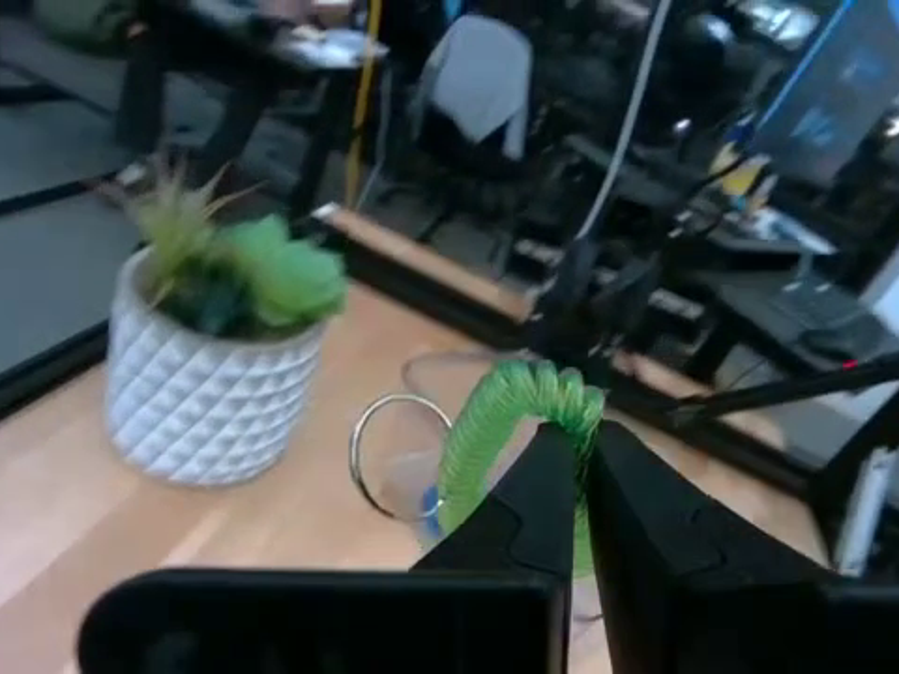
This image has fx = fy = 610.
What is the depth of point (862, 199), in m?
3.169
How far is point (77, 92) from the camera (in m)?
2.851
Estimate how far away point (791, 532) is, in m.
0.688
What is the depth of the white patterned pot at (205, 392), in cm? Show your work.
Actual size ≈ 12.6 cm
Edge pixels: (110, 345), (294, 423)
Size in pixels = √((294 - 110)² + (423 - 345)²) = 200 px
Depth = focal length × actual size / size in pixels = 610 × 12.6 / 200 = 38.4 cm
